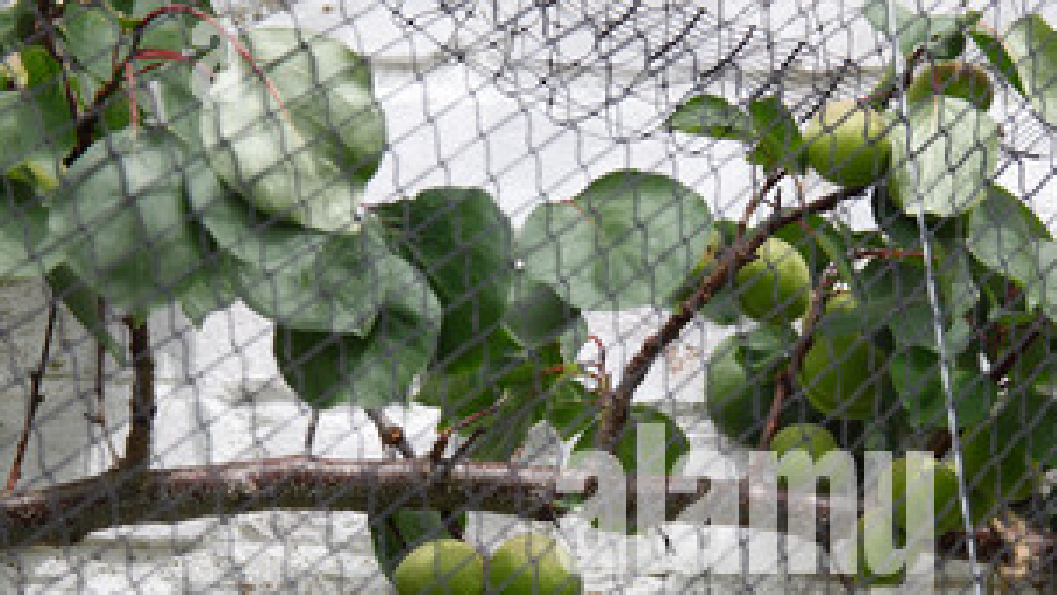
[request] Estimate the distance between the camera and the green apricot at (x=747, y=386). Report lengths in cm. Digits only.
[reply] 117.0
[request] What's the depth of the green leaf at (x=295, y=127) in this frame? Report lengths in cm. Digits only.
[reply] 96.7
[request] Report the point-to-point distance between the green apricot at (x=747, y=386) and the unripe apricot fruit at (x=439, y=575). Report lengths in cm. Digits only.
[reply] 17.2
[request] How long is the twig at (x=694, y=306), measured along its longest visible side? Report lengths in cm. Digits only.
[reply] 13.7
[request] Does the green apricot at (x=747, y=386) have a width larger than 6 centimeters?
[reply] no
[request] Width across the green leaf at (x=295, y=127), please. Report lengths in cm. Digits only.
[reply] 7.2
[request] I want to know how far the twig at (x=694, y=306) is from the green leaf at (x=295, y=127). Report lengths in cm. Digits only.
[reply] 19.3
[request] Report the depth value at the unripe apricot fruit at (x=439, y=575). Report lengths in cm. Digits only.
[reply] 106.4
